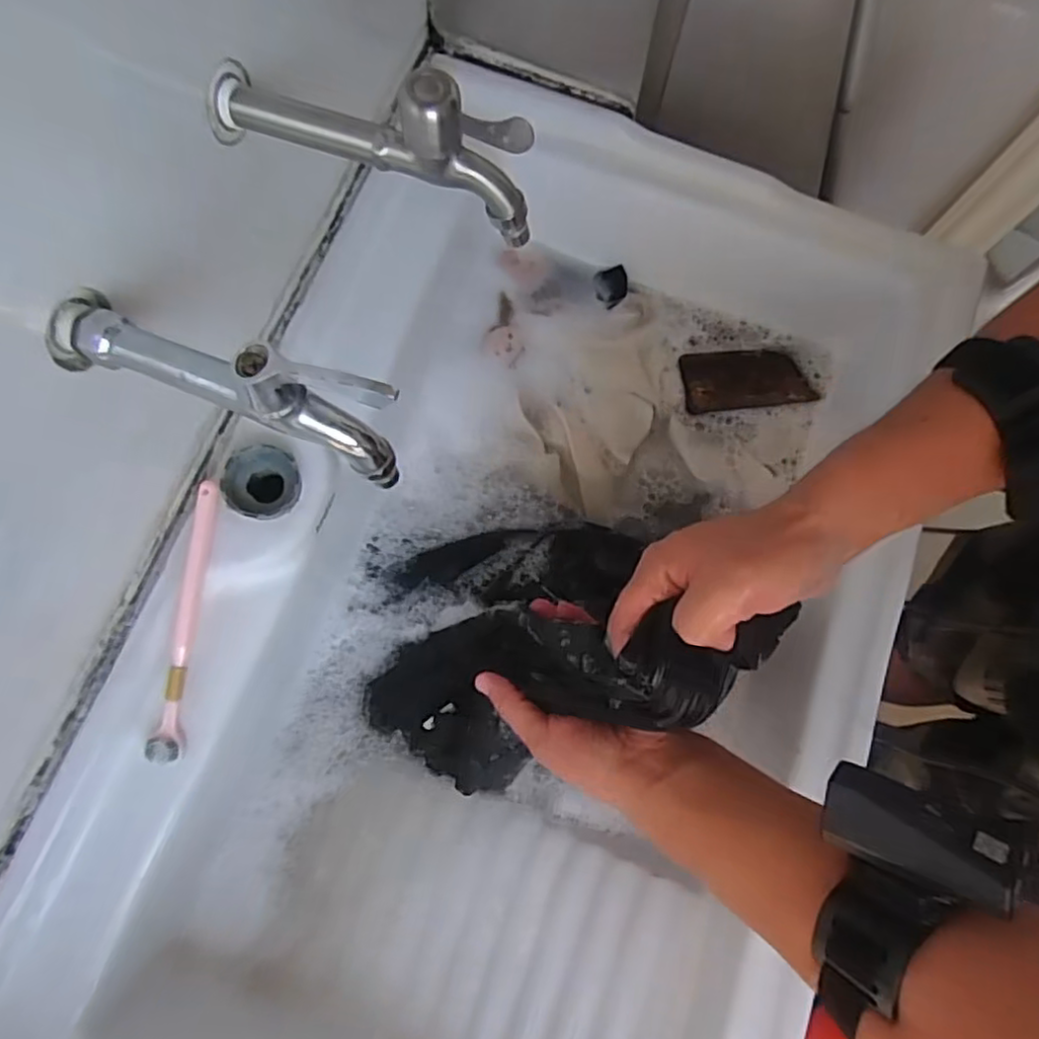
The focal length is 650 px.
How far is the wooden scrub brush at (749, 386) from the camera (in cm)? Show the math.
Edge pixels: (684, 402), (815, 389)
Real size parallel to the image plane ≈ 12.5 cm
Size in pixels = √((815 - 684)² + (402 - 389)²) = 132 px
Distance = focal length × real size / size in pixels = 650 × 12.5 / 132 = 61.6 cm
